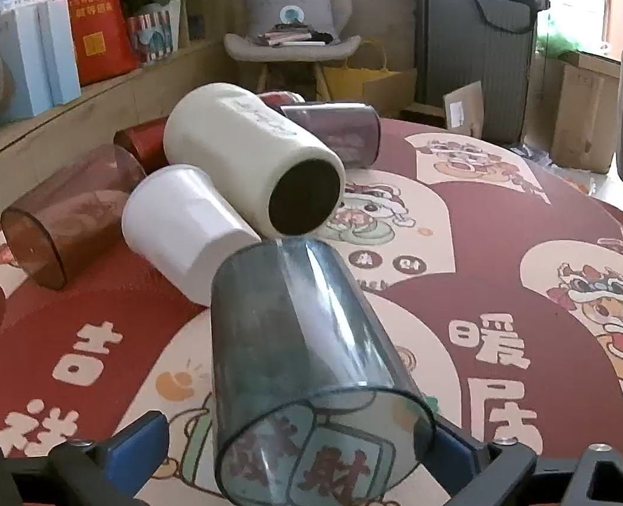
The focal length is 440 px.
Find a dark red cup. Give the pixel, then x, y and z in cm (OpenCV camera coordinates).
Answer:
(138, 139), at (-13.9, -9.6, 33.6)

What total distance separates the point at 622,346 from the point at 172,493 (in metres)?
0.25

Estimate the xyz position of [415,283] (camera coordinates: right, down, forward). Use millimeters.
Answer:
(62, 17, 259)

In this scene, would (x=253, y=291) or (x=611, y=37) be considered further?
(x=611, y=37)

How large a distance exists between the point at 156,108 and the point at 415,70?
97.0cm

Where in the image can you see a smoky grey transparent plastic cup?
(307,379)

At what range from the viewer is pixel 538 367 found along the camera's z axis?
7.84 inches

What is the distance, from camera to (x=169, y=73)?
1.27 meters

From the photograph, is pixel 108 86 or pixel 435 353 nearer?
pixel 435 353

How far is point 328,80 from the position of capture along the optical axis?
5.379 feet

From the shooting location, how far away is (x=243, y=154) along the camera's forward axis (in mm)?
270

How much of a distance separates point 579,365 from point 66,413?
0.26 metres

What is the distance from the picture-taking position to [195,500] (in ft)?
0.47

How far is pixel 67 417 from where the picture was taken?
172 mm

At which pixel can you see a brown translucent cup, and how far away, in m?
(67, 219), 0.240 m

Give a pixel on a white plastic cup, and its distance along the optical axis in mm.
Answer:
(186, 231), 219 mm

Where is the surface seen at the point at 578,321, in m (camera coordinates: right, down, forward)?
(0.160, 0.035, 0.228)

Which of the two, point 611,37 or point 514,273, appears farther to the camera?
point 611,37

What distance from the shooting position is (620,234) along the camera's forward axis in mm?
327

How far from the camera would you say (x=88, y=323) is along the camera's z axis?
0.23 metres

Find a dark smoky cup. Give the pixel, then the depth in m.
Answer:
[337,130], 0.364 m

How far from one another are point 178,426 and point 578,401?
0.619 feet

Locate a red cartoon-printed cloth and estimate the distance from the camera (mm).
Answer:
(565, 243), 306 mm
